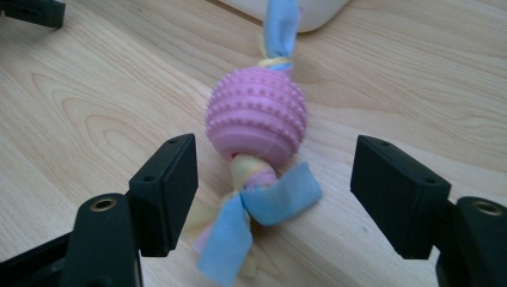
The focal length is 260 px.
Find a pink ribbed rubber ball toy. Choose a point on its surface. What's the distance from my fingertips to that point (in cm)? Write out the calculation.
Where the fingertips would meet: pixel (273, 158), depth ≈ 11.2 cm
Pink ribbed rubber ball toy: pixel (256, 116), depth ≈ 12.2 cm
Forward = object depth - fingertip depth = 12.2 - 11.2 = 1.0 cm
Right of the fingertips ≈ -0.7 cm
Down from the fingertips ≈ -1.9 cm
Distance = √(forward² + right² + down²) = √(1.0² + (-0.7)² + (-1.9)²) = 2.3 cm
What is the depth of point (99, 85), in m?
0.206
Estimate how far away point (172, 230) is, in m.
0.073
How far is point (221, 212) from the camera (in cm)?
12.4
